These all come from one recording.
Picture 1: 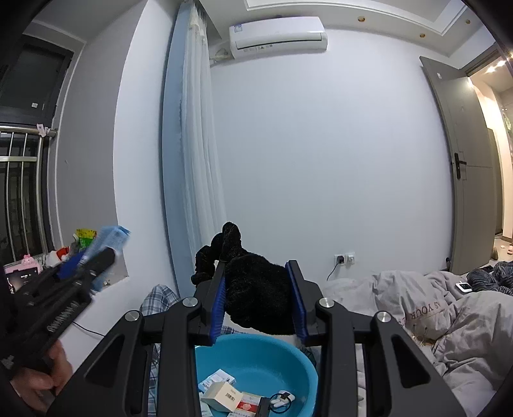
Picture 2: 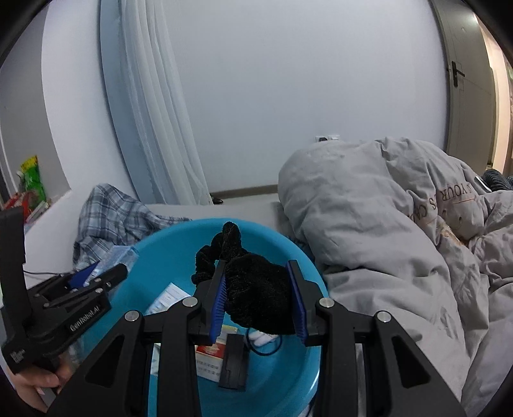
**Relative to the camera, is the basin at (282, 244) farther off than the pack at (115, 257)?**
yep

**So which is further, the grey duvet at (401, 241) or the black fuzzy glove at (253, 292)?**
the grey duvet

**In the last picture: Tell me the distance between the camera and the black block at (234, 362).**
~16.4 cm

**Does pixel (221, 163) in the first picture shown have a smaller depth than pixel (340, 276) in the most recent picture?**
nope

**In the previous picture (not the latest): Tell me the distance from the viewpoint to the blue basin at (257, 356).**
~42.5 cm

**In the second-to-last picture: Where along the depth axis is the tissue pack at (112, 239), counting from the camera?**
~16.5 cm

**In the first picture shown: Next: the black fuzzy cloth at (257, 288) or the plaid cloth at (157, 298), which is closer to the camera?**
the black fuzzy cloth

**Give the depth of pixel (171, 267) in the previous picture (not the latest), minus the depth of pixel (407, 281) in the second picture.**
80.3 cm

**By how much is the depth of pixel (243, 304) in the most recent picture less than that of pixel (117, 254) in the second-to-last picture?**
6.5 cm

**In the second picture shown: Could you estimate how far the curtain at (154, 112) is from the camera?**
~61.9 cm

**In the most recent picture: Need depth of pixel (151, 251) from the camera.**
~31.1 cm

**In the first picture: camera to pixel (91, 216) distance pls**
~66.6 cm

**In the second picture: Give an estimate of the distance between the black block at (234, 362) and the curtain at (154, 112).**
~80.4 cm

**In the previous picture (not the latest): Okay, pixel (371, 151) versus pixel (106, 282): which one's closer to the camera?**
pixel (106, 282)

